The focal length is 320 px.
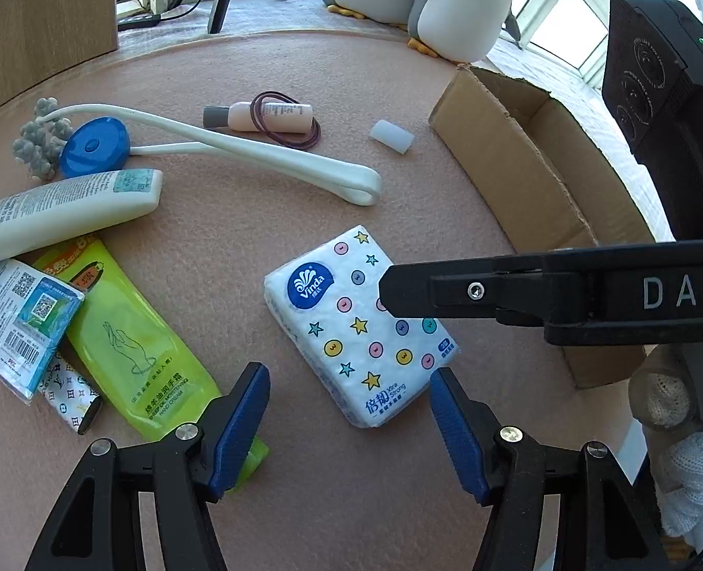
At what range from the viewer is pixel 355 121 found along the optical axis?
0.718 feet

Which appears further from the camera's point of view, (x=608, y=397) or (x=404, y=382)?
(x=608, y=397)

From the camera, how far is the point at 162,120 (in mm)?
132

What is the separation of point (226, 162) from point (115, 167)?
0.072 m

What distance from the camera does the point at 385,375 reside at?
120 mm

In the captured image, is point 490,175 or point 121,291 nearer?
point 121,291

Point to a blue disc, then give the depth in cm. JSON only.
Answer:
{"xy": [93, 145], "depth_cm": 13.2}

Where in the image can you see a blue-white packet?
(14, 320)

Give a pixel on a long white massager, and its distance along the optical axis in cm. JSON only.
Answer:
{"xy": [246, 151], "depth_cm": 15.3}

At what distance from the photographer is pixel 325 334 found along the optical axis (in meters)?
0.120

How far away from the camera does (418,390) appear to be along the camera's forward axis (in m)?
0.122

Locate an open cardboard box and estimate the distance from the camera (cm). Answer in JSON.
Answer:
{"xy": [503, 151], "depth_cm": 18.7}

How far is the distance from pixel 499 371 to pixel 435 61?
38.0 centimetres

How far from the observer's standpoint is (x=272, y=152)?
0.513 ft

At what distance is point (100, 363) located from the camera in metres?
0.098

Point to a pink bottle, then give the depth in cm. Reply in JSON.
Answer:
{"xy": [271, 116], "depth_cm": 17.6}

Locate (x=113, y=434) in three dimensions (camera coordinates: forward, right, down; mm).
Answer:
(100, -106, 66)

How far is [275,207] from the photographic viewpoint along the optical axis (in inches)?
6.63

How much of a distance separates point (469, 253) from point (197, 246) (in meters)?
0.162

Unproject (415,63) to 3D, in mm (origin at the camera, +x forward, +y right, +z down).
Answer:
(304, 77, -264)

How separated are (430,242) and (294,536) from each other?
17.6 cm

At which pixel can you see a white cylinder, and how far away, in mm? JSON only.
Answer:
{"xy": [393, 135], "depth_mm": 208}

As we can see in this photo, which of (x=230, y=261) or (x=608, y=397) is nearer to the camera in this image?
(x=230, y=261)
